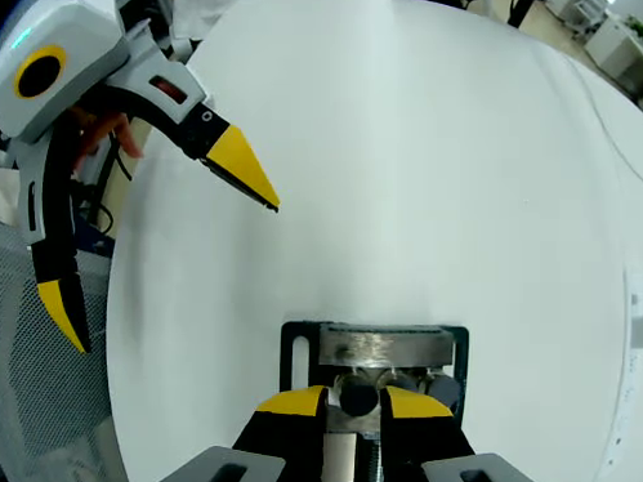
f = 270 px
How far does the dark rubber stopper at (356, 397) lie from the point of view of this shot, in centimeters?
10.9 centimeters

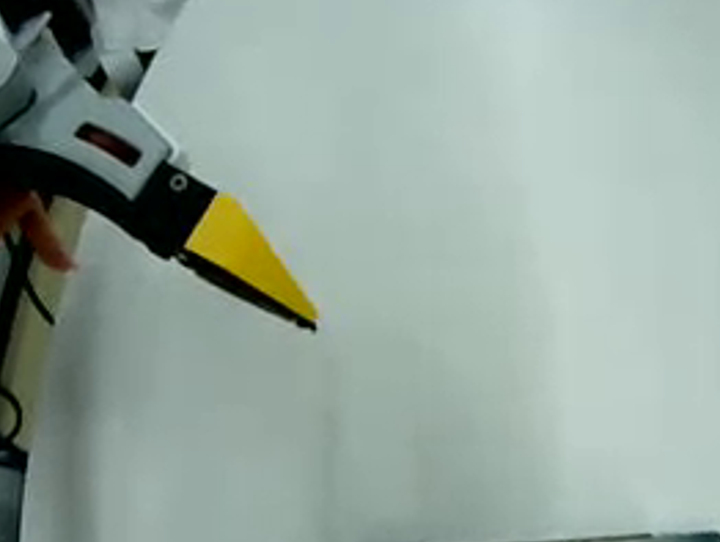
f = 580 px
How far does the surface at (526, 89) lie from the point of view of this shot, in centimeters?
29.8 centimeters

